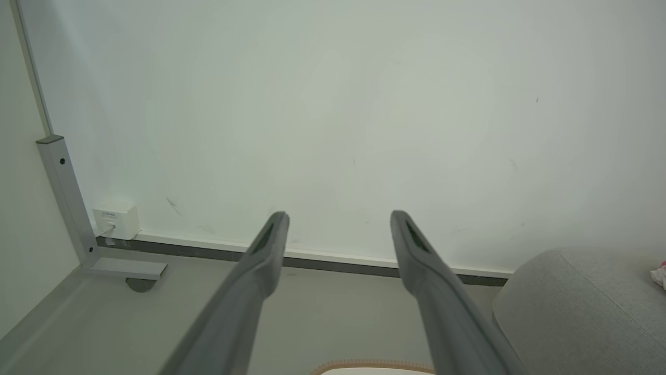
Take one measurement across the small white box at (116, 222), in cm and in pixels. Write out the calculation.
Actual size ≈ 9.8 cm
Endpoints: (116, 202), (116, 238)
Size in pixels = 238 - 202 = 36 px
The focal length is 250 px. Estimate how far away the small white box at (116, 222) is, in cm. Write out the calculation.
Depth = focal length × actual size / size in pixels = 250 × 9.8 / 36 = 68.1 cm
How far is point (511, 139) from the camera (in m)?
0.63
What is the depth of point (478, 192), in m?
0.70
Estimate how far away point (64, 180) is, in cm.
48.9
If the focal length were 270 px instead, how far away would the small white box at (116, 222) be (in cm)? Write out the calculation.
Depth = focal length × actual size / size in pixels = 270 × 9.8 / 36 = 73.5 cm
